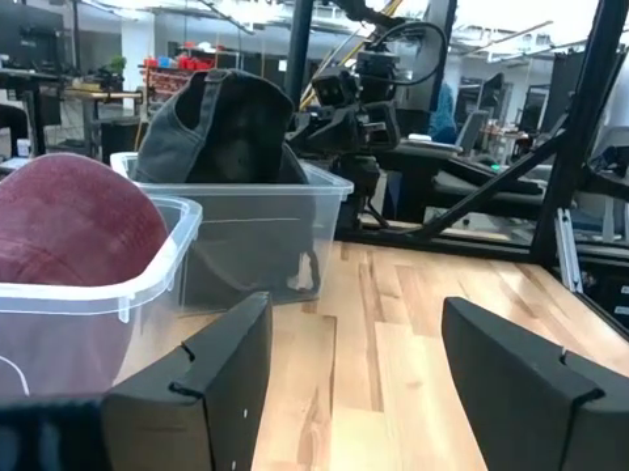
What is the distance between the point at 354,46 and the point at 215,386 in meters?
0.61

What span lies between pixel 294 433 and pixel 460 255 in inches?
18.02

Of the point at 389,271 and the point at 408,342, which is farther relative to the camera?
the point at 389,271

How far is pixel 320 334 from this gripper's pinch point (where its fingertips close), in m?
0.32

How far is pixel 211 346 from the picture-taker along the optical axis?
7.5 centimetres

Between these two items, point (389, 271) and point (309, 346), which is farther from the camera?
point (389, 271)

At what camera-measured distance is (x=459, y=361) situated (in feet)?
0.31

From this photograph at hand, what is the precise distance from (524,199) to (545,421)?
2.401 feet

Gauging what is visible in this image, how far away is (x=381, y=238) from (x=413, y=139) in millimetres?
287

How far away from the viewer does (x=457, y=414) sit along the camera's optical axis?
13.30 inches

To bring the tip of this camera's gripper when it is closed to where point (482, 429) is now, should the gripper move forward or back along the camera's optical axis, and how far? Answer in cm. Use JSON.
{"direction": "back", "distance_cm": 2.3}

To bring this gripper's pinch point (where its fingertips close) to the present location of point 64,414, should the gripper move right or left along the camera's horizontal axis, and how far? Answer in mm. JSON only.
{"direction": "left", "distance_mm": 34}

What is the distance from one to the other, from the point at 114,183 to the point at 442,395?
306mm

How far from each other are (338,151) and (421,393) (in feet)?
1.09

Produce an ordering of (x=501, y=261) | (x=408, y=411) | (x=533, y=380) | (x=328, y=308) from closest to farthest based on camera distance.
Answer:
(x=533, y=380)
(x=408, y=411)
(x=328, y=308)
(x=501, y=261)

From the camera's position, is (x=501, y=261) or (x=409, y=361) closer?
(x=409, y=361)

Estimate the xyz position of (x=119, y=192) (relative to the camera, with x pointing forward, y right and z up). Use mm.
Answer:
(289, -131, 29)

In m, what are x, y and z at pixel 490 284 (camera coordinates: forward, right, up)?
(0.579, 0.244, -0.068)

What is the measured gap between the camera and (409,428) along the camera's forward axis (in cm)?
31.9

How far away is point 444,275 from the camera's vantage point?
59.2cm

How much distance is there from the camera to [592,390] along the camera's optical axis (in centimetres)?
6.1

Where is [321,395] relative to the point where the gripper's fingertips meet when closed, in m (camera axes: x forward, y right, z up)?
(0.234, -0.007, -0.110)

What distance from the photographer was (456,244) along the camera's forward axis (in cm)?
67.4

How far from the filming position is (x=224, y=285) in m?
0.44

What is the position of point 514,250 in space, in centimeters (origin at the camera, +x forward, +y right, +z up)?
(66.7, 31.9, -2.4)

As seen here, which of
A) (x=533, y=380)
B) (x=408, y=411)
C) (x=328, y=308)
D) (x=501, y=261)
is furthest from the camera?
(x=501, y=261)

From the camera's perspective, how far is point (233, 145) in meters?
0.44
